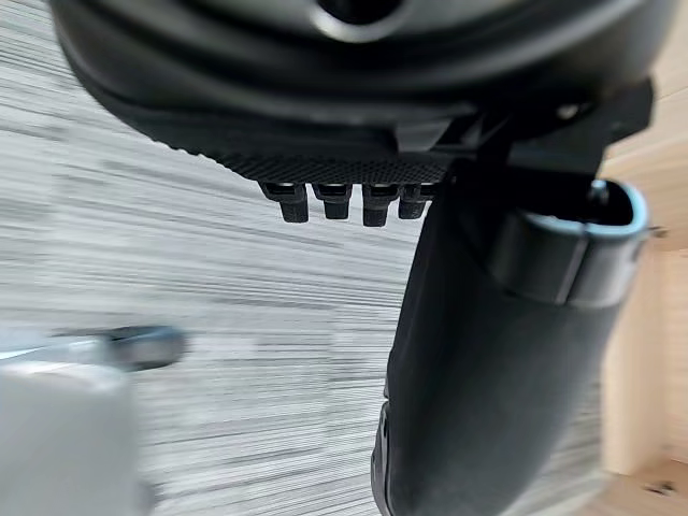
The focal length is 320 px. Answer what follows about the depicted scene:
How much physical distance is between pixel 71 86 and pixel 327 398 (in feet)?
2.240

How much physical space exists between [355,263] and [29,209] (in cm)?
53.4

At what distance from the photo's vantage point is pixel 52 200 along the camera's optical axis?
18.53 inches

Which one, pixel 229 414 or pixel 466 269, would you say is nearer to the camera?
pixel 466 269

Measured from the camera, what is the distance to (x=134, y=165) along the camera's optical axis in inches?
20.54

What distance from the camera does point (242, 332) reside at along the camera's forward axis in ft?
1.893

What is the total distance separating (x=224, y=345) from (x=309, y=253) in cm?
23.3

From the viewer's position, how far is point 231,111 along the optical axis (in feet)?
0.154

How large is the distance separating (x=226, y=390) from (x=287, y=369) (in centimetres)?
11.1

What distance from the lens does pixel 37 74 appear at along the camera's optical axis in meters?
0.473

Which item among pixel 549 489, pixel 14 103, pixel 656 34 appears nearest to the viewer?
pixel 656 34

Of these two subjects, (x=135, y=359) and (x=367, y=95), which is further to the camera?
(x=135, y=359)

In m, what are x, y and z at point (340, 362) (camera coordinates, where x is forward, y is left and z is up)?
(0.665, 0.038, -0.187)

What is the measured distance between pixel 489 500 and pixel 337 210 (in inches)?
4.75

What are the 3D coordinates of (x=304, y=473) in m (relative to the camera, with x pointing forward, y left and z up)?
(0.610, 0.102, -0.383)

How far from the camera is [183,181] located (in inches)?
21.72

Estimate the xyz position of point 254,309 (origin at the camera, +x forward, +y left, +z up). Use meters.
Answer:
(0.590, 0.192, -0.067)

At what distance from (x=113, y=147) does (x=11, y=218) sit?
173 mm

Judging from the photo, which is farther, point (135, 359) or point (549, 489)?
point (549, 489)

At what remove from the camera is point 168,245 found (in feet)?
1.750

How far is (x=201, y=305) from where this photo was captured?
1.798 feet

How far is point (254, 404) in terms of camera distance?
57.7cm

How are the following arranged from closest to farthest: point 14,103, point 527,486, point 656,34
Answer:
1. point 656,34
2. point 527,486
3. point 14,103
